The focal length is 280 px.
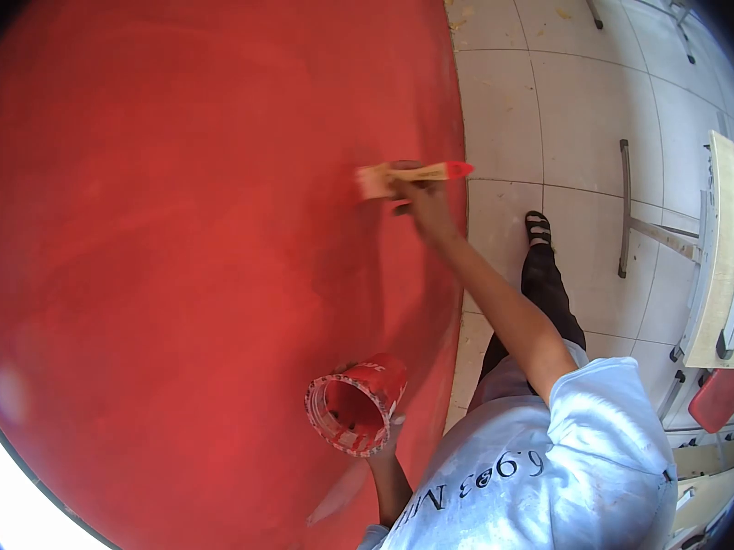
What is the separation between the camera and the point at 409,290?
2.032ft

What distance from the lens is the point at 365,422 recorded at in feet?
0.935

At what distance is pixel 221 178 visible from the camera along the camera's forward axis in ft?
0.745

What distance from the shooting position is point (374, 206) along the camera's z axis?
445 millimetres

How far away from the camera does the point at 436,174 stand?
1.148 feet

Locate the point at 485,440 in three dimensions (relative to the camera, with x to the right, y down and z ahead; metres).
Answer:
(0.143, 0.193, 0.271)

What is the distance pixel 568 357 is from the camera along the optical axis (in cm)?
27.5

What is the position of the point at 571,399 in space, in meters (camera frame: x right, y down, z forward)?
(0.195, 0.114, 0.197)

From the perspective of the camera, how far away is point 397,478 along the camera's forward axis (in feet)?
1.038

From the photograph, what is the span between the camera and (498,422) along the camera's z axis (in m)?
0.290

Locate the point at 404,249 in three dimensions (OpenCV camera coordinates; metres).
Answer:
(0.075, -0.052, 0.567)

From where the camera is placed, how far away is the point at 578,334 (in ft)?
1.489
